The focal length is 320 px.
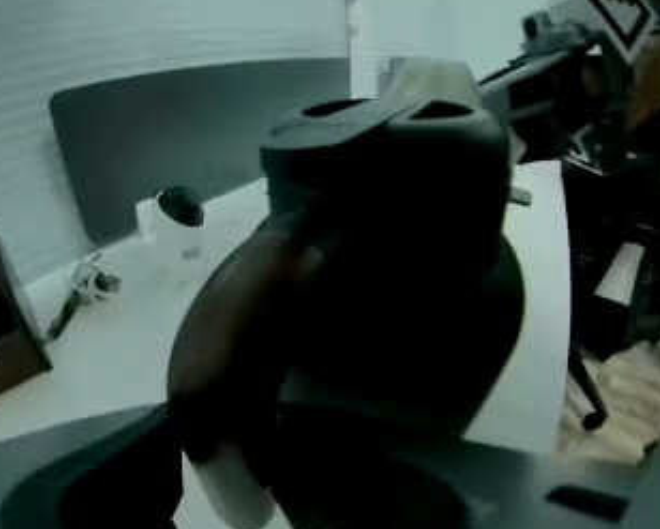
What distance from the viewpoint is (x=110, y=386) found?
243mm

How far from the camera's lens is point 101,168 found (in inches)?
14.83

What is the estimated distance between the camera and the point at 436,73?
8.51 inches

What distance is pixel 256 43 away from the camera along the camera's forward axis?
1.931 ft

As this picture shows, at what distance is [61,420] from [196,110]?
20.02 inches

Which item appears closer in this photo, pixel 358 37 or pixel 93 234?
pixel 93 234

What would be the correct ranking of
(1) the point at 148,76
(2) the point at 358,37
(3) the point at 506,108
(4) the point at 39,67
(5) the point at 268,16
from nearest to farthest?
(3) the point at 506,108
(4) the point at 39,67
(1) the point at 148,76
(5) the point at 268,16
(2) the point at 358,37

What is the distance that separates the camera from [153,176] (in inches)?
18.14

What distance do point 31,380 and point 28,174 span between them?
29.0cm

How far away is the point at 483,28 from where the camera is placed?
158.4cm

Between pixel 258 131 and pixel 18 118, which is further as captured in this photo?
pixel 258 131

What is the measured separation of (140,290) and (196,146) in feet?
0.971

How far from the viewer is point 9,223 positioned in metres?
0.300

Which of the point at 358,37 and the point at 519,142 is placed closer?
the point at 519,142

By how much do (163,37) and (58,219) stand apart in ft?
1.160

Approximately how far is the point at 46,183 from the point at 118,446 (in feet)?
1.556

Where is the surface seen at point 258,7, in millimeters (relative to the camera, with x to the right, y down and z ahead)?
(-116, -542, 559)

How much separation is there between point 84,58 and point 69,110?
0.303 feet

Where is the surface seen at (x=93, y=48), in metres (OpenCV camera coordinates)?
(-0.321, -0.323, 0.325)

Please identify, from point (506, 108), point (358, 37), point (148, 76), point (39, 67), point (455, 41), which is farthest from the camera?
point (455, 41)

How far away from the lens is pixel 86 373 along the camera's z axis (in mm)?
247

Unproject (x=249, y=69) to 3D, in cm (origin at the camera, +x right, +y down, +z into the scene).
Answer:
(-13.9, -38.8, 56.5)

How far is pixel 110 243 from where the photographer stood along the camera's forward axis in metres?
0.431
